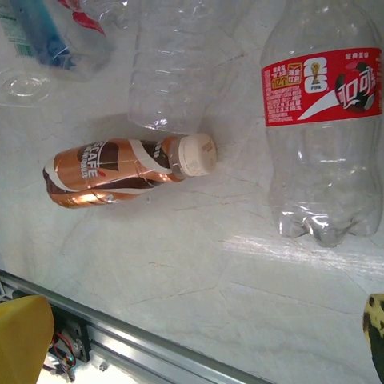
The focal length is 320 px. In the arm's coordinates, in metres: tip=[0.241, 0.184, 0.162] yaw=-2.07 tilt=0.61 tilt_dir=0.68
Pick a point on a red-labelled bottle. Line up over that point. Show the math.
Red-labelled bottle: at (321, 120)
Spot straight below the gripper: (301, 221)
Offset right in the picture ≈ 0.008 m
Offset up in the picture ≈ 0.054 m
Picture right, in the arm's axes = (cos(yaw), sin(yaw)) = (cos(-2.07), sin(-2.07)) = (-0.479, -0.878)
Picture up, in the arm's axes = (-sin(yaw), cos(yaw)) = (0.878, -0.479)
Move = offset right · picture right + offset up · picture up = 0.008 · (-0.479, -0.878) + 0.054 · (0.878, -0.479) = (0.044, -0.033) m
Target = tip + move = (0.241, 0.184) + (0.044, -0.033) = (0.285, 0.151) m
Length of the move = √(0.044² + (-0.033)²) = 0.055 m
Lined up before the move (within 0.02 m)? 0.055 ≥ 0.02, so no
